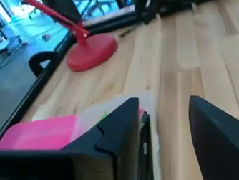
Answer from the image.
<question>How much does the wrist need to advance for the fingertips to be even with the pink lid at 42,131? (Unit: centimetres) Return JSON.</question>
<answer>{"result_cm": 25.6}</answer>
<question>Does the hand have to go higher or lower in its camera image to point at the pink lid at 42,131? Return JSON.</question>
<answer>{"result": "down"}</answer>
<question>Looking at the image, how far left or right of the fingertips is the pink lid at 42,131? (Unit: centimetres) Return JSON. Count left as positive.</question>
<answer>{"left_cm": 19.5}</answer>
